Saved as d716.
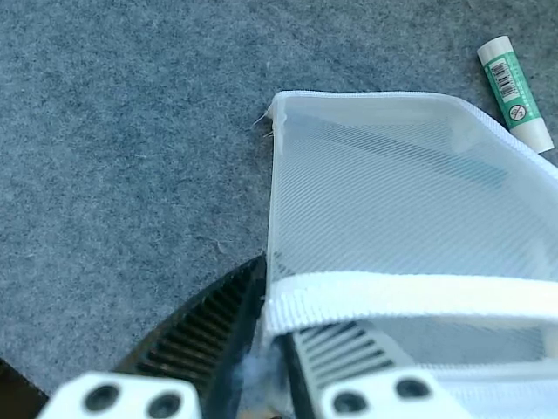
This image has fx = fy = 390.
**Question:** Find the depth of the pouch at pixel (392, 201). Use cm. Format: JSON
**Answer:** {"value_cm": 25.9}

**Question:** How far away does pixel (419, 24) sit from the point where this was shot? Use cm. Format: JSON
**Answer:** {"value_cm": 29.0}

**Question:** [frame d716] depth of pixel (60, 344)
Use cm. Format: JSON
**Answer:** {"value_cm": 25.8}

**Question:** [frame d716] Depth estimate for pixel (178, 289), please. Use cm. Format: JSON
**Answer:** {"value_cm": 26.2}

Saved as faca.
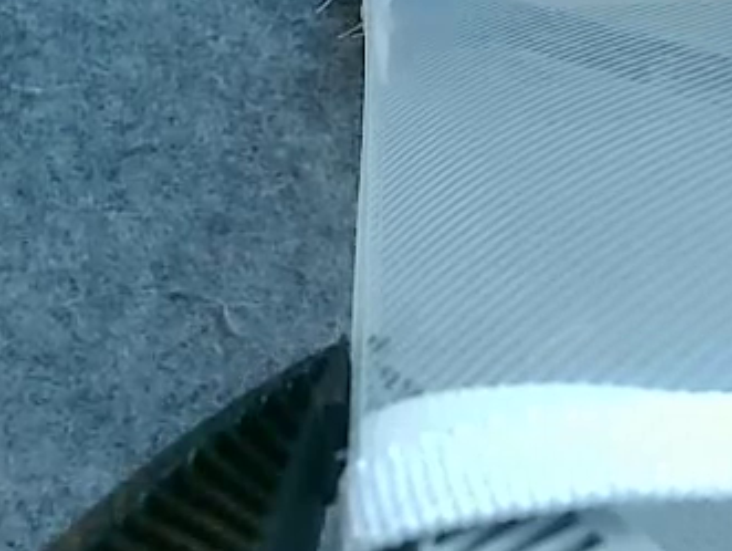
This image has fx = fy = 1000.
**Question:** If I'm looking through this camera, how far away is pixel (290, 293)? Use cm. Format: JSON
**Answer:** {"value_cm": 26.6}

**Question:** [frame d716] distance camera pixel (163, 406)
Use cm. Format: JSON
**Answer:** {"value_cm": 7.2}

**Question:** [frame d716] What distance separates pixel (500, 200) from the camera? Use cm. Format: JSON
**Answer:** {"value_cm": 25.9}

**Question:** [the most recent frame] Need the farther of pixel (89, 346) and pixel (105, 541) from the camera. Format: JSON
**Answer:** {"value": "pixel (89, 346)"}

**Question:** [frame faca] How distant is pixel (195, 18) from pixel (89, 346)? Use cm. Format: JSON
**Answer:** {"value_cm": 9.3}

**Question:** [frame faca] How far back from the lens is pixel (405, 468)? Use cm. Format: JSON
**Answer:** {"value_cm": 9.9}

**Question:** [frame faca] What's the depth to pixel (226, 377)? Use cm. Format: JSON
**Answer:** {"value_cm": 26.4}

